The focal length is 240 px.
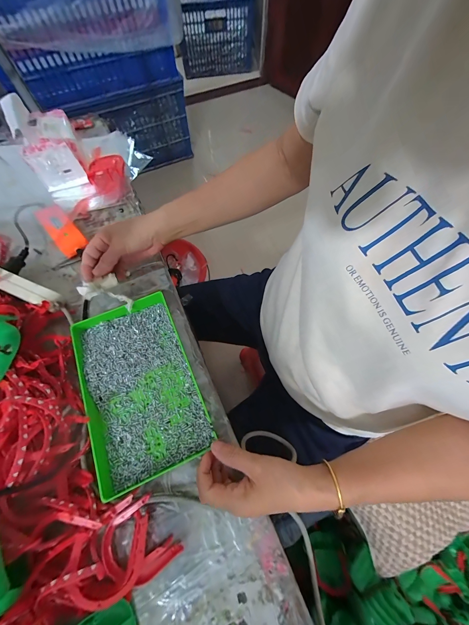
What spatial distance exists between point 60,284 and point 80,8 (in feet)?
5.101

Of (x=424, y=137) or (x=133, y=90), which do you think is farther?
(x=133, y=90)

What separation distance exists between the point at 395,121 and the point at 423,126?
17 millimetres

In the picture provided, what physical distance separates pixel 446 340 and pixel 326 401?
221mm

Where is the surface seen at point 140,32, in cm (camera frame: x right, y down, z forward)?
(-44.9, -133.4, 113.5)

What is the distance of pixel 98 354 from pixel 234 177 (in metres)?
0.337

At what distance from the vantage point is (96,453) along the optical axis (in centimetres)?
31.1

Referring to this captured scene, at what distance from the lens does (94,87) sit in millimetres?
1341

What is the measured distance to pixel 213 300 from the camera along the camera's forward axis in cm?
57.2

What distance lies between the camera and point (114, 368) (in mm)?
350

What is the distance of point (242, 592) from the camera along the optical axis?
0.888 feet

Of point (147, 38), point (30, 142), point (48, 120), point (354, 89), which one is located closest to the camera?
point (354, 89)

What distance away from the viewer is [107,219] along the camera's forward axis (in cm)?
50.8

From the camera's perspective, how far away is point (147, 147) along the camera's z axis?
160.6 centimetres

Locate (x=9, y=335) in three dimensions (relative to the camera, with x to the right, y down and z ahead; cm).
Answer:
(-29.7, 3.0, 31.6)

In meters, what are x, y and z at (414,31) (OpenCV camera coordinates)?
(0.106, -0.166, 0.141)

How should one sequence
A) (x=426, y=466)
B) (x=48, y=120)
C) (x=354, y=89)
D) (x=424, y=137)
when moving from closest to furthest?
(x=424, y=137) < (x=354, y=89) < (x=426, y=466) < (x=48, y=120)

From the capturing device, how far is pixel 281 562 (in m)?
0.283

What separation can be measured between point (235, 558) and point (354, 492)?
0.533 feet

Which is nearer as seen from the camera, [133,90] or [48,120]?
[48,120]

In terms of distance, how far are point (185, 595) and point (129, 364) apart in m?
0.276

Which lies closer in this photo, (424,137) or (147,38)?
(424,137)

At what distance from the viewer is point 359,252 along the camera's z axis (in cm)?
19.8
